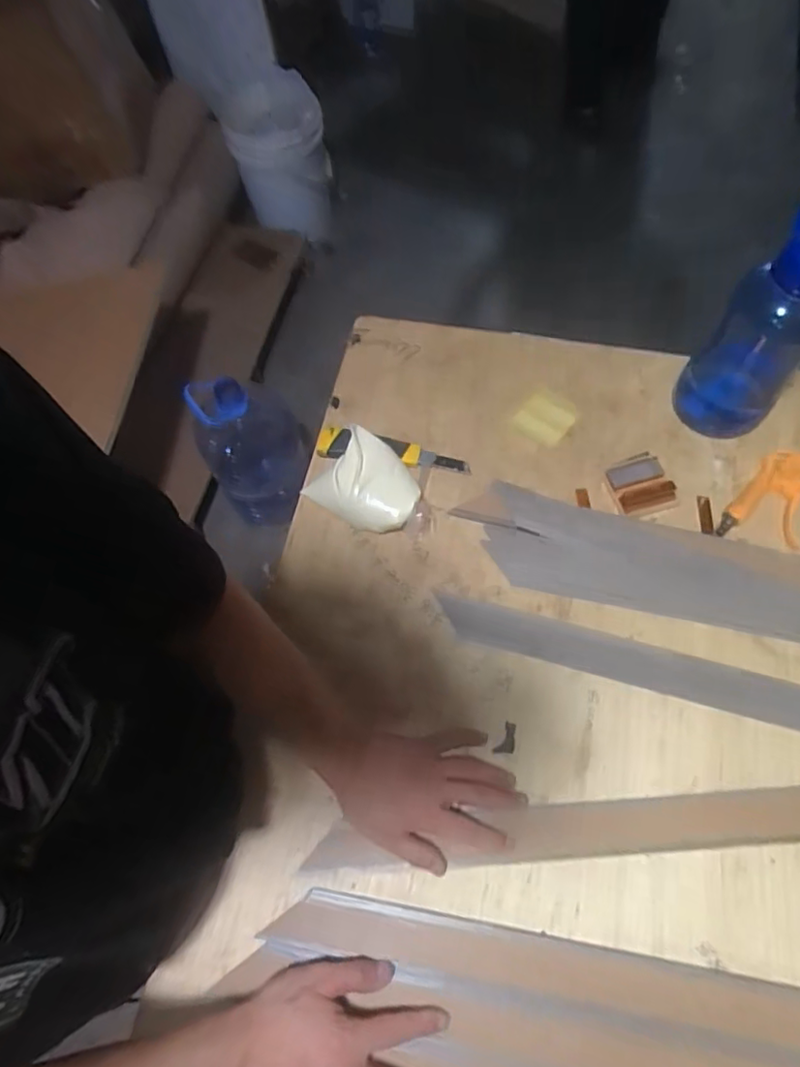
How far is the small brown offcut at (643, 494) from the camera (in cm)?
67.4
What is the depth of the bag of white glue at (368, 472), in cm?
68.0
